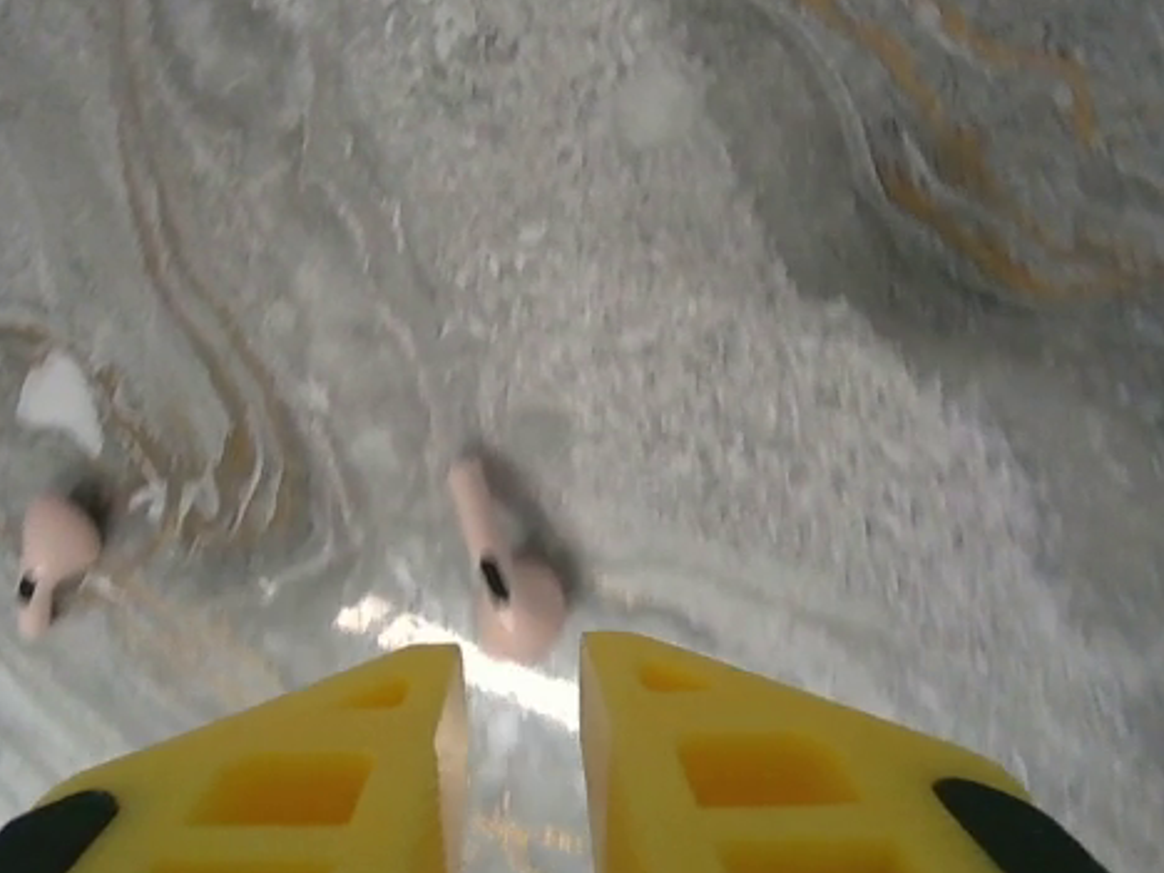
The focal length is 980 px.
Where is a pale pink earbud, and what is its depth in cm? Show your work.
Location: (63, 538)
Endpoints: (22, 565), (86, 569)
Apparent span = sqrt((86 - 22)^2 + (569 - 565)^2) = 64 px
Physical span ≈ 1.1 cm
Depth = focal length * physical span / apparent span = 980 * 1.1 / 64 = 16.8 cm
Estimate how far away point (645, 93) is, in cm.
14.5
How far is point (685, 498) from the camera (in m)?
0.15
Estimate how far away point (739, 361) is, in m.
0.14
